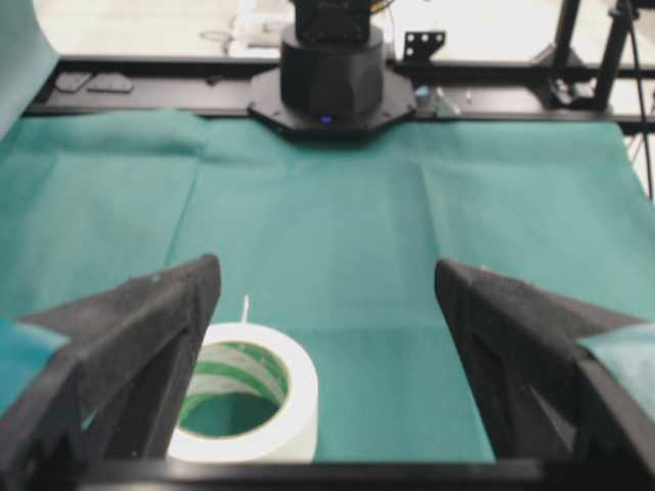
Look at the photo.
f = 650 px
At what distance from the camera does the roll near 292,410 appear (millimetres)?
380
Does the gap between the lens and the point at 574,62 exceed 2000 millimetres? Write 1 for yes and 0 for no.
0
Guess how far the point at 23,199 is from the lens. Measure in millimetres.
634
